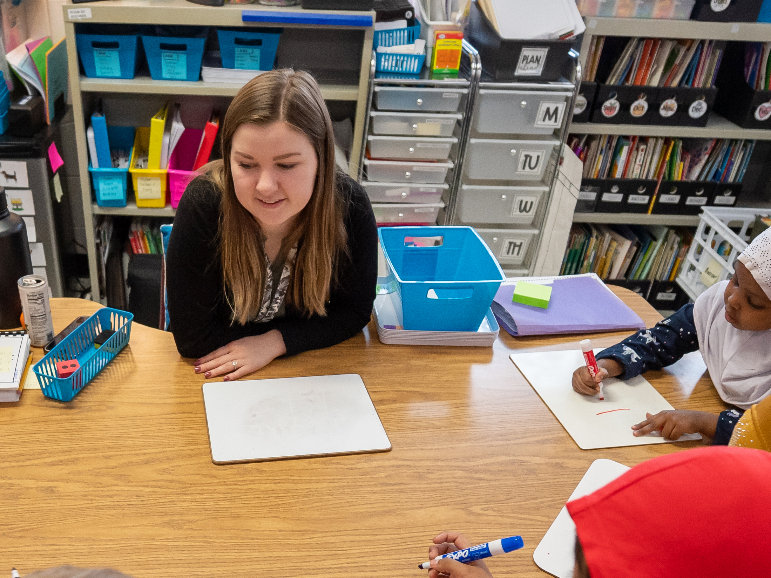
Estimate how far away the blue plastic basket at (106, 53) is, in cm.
244.7
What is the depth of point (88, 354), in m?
1.411
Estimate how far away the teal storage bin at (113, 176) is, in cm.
261.1
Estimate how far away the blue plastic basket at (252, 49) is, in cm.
248.8
